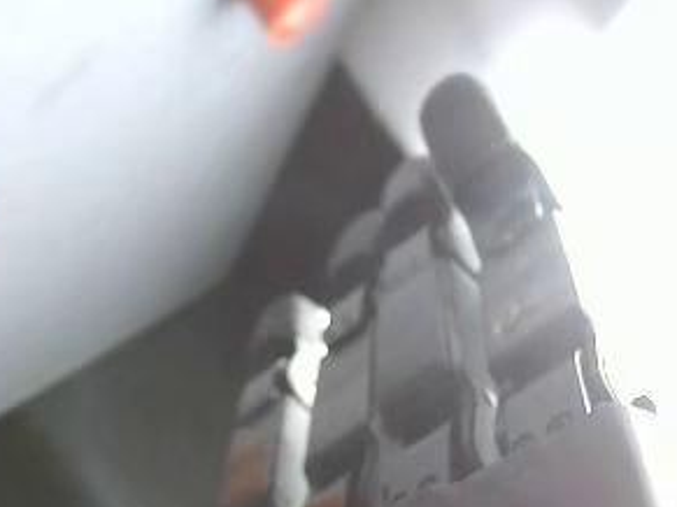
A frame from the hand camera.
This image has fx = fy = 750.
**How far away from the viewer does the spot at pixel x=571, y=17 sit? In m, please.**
Estimated at 0.380 m.

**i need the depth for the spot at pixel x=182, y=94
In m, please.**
The camera is 0.402 m from the spot at pixel x=182, y=94.

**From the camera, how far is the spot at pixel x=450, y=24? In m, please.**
Somewhere near 0.426 m.

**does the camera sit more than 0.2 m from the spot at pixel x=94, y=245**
Yes.

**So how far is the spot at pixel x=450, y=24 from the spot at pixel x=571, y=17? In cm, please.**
About 6.8 cm, straight-line.

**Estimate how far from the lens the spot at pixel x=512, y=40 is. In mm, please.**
It's roughly 406 mm from the lens.

